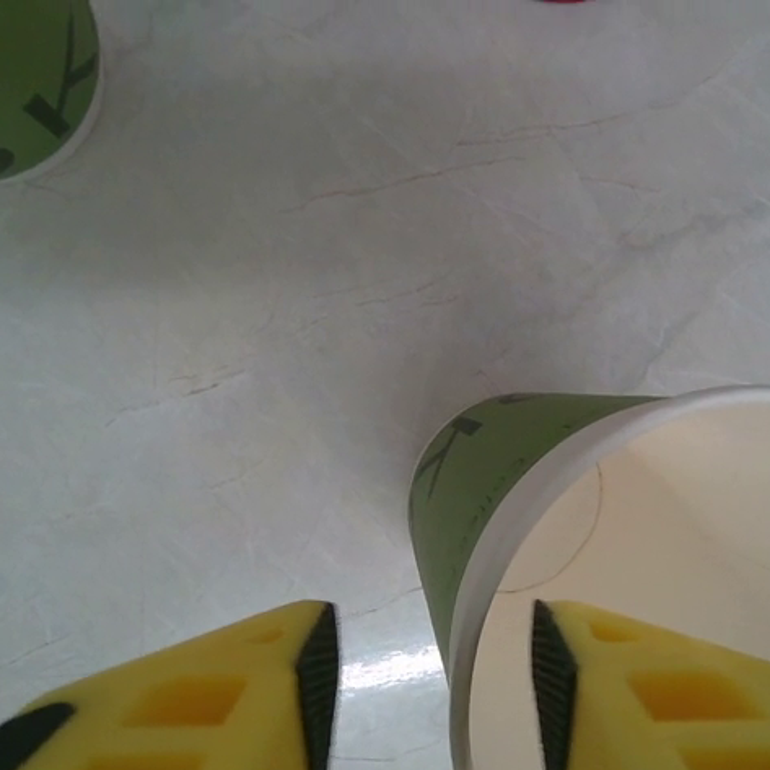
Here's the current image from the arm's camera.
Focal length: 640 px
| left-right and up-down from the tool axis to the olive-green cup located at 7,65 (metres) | left: 0.073, then up: 0.075 |
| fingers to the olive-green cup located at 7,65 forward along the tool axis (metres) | 0.055 |
